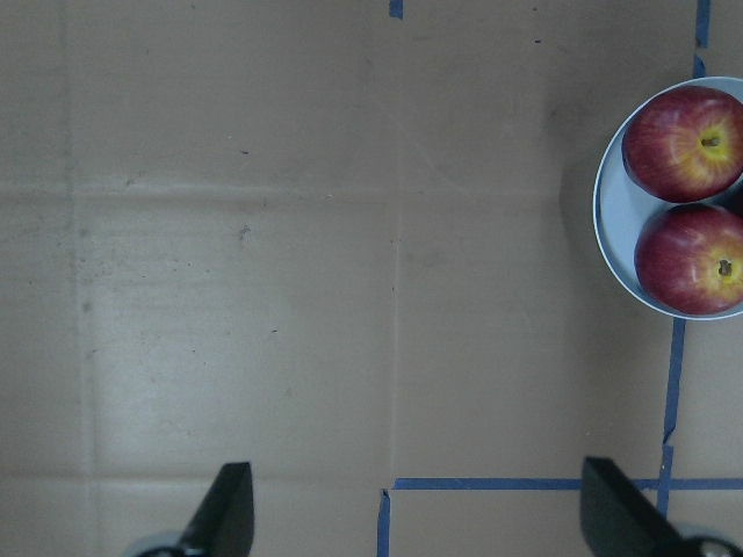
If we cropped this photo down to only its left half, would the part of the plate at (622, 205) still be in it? no
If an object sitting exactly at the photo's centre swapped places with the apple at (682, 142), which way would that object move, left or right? right
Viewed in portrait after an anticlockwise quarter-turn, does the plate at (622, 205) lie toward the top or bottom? top
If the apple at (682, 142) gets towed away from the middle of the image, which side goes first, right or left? right
